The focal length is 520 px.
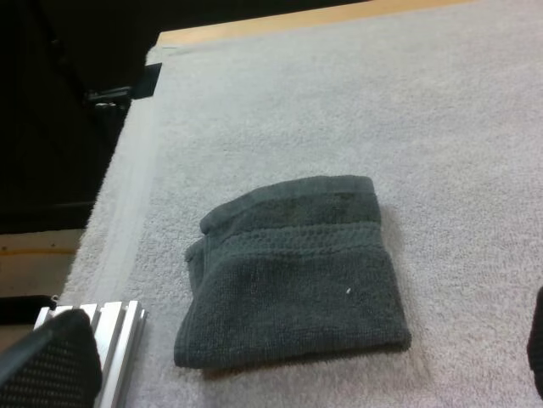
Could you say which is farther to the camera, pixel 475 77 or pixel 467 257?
pixel 475 77

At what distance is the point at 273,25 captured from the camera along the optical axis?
0.621 m

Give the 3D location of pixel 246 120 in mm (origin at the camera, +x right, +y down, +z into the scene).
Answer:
(-35, -90, 501)

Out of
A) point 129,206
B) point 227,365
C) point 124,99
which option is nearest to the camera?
point 227,365

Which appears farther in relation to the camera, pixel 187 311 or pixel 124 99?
pixel 124 99

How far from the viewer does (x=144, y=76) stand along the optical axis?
0.617 metres

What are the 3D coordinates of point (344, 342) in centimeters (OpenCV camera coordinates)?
(3.7, 7.7, 31.0)

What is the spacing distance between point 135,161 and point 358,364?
0.292 meters

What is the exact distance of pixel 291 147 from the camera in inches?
18.13

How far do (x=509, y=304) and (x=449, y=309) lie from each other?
0.119 ft

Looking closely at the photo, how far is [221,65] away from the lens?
58.1cm

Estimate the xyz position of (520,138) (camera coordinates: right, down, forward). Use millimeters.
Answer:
(191, -59, 419)

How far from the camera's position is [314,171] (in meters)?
0.433

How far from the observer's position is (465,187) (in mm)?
393

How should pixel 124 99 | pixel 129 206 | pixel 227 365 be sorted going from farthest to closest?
pixel 124 99 → pixel 129 206 → pixel 227 365

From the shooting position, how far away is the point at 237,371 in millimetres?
319

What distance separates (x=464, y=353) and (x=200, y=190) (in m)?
0.245

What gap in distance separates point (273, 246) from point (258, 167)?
10.5 centimetres

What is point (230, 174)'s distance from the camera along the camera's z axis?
45.0cm

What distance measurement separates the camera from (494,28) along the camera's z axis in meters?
0.533

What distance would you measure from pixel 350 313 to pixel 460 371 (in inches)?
2.76

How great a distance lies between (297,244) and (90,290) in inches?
6.17
